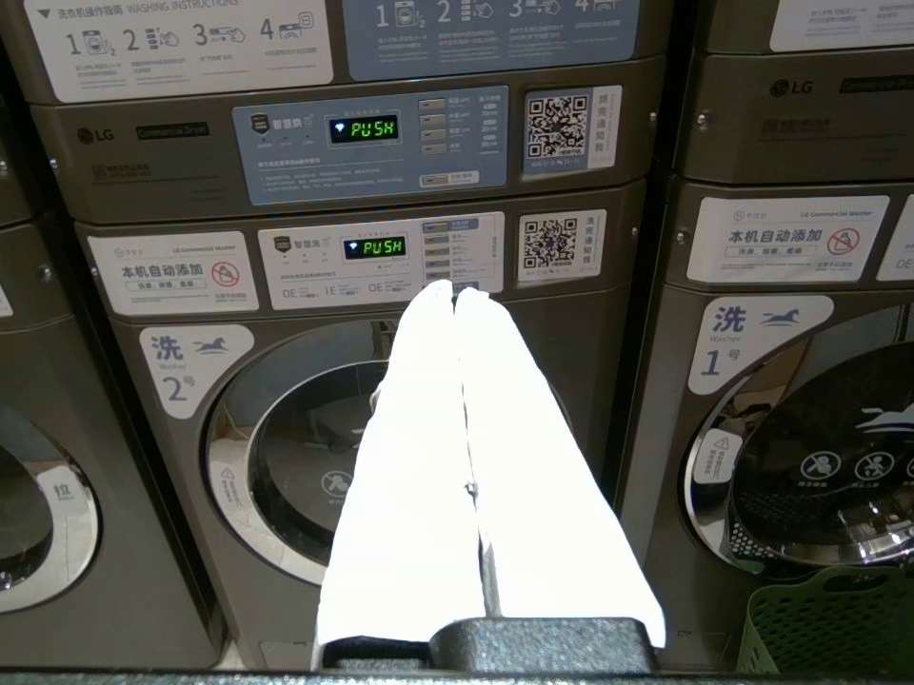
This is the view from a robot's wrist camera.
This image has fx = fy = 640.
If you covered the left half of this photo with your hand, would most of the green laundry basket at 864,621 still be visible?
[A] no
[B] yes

B

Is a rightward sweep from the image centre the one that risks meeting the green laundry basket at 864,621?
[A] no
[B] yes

B

